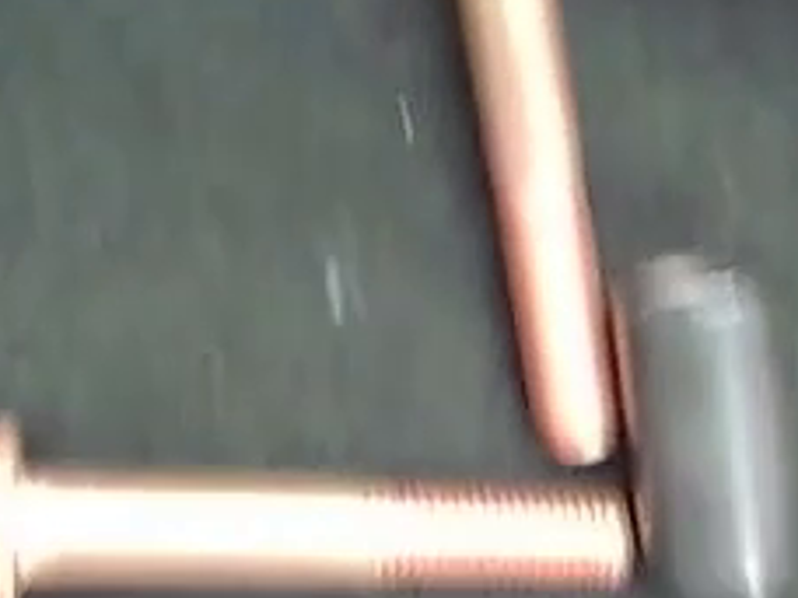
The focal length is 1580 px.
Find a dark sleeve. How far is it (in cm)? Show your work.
Pixel: (708, 431)
Opposite edges: (633, 446), (786, 430)
Span in the image = √((786 - 633)² + (446 - 430)²) = 154 px
Actual span ≈ 1.4 cm
Depth = focal length · actual span / span in the image = 1580 · 1.4 / 154 = 14.4 cm
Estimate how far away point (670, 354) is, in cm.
14.8
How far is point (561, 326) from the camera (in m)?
0.15
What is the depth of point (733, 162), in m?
0.15
